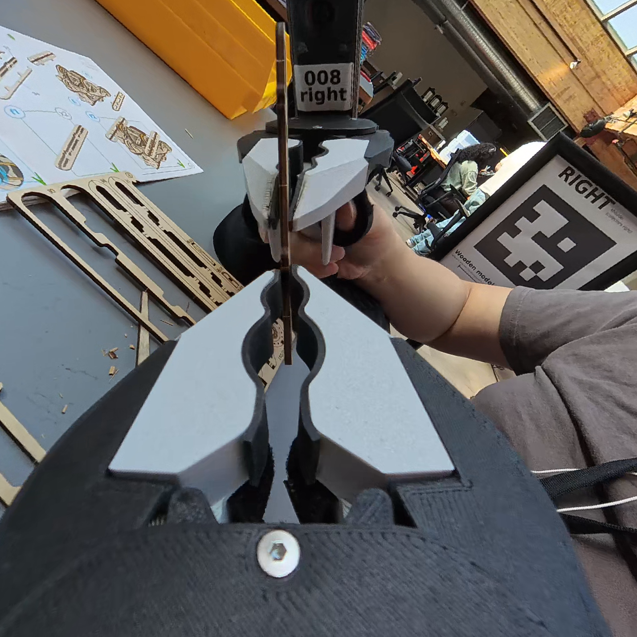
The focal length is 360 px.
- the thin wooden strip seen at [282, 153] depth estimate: 13 centimetres
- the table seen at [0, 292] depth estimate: 14 centimetres
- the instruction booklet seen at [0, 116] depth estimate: 19 centimetres
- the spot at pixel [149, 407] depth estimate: 7 centimetres
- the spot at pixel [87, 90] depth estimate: 26 centimetres
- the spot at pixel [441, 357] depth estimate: 259 centimetres
